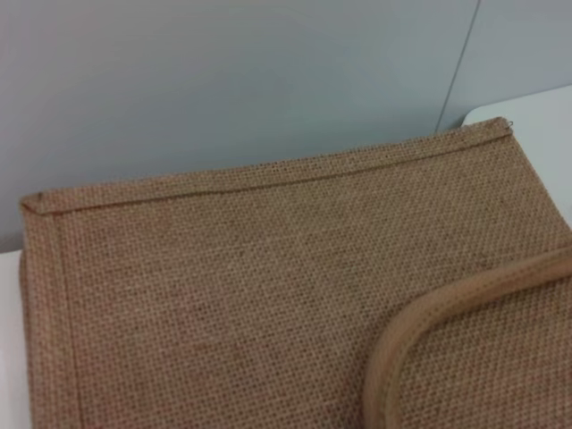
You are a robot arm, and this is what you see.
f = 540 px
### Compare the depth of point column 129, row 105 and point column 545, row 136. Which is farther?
Point column 545, row 136

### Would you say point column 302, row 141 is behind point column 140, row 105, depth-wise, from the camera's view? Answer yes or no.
Yes

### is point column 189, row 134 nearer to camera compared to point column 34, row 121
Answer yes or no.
No

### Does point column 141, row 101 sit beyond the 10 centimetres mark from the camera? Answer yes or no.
Yes

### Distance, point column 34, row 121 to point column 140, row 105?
Roughly 5.1 centimetres

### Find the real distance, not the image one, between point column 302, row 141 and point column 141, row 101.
Roughly 11.6 centimetres

